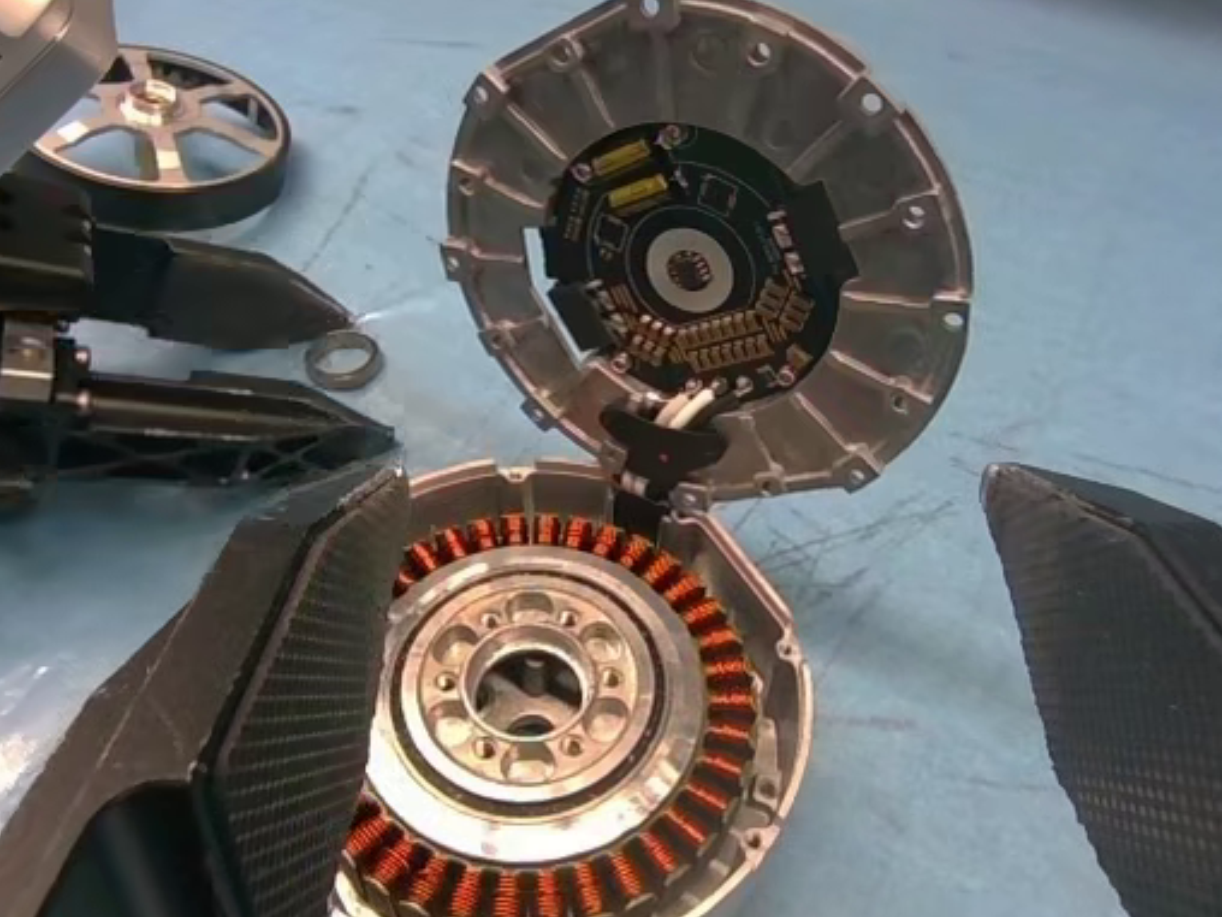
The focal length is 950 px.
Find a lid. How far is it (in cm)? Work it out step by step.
Position in the image: (737, 220)
Edges: (585, 15), (837, 484)
Apparent size = sqrt((837 - 585)**2 + (484 - 15)**2) = 532 px
Actual size ~ 9.0 cm
Distance = focal length * actual size / apparent size = 950 * 9.0 / 532 = 16.1 cm
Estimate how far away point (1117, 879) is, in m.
0.079
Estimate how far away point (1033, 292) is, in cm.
29.5
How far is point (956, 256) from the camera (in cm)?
13.8
